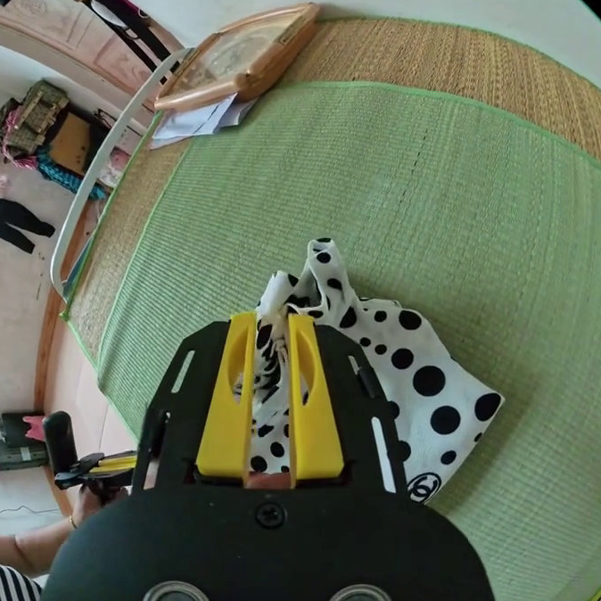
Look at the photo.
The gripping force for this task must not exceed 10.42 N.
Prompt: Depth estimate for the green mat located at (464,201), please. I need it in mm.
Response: 259

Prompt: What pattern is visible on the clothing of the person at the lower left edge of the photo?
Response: Black and white stripes

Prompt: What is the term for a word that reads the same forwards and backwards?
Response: A palindrome

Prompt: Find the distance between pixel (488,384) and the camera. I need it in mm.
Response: 215

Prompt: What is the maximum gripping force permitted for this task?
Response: 10.42 N

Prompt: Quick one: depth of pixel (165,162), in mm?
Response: 518

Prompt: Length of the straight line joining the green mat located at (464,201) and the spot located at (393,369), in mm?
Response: 218

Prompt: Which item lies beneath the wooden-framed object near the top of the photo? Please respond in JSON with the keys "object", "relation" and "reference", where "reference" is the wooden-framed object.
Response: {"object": "white papers", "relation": "under", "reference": "wooden-framed object"}

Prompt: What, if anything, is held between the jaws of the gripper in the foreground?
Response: The gripper is holding a piece of white fabric with black dots.

